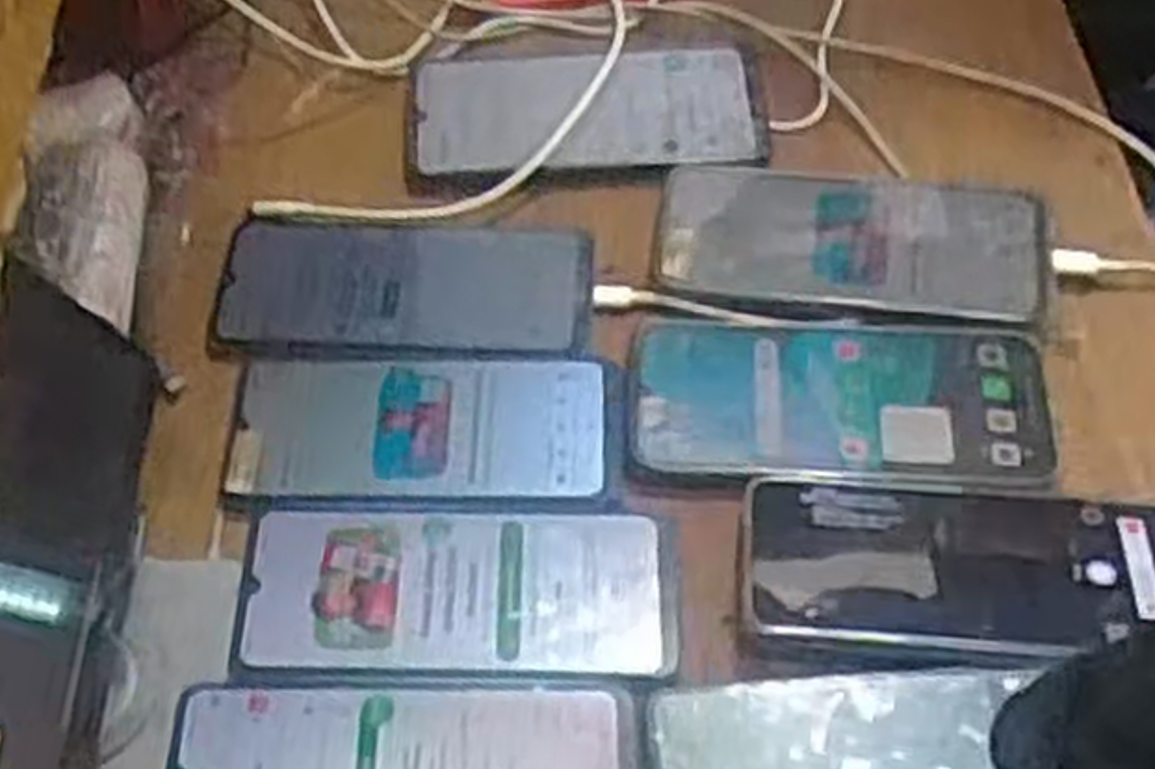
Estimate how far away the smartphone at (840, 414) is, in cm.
60.8
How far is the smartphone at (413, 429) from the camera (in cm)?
61.4
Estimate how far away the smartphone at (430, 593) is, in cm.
56.6
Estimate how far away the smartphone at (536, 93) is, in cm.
71.7
